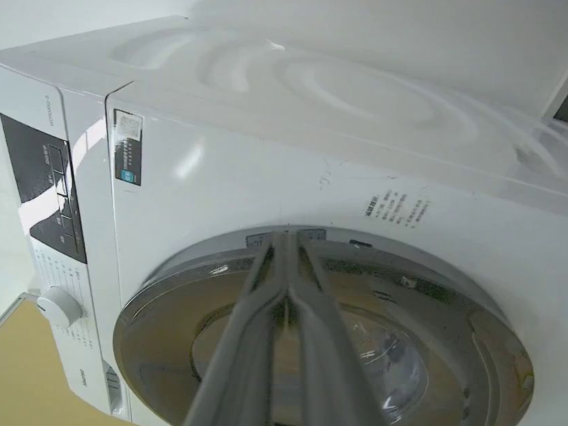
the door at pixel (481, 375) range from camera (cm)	33.6
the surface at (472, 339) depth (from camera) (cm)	30.9
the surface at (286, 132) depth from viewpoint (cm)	28.5
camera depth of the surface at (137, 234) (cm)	34.5
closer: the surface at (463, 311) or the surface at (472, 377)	surface at (463, 311)
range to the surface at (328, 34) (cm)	66.9
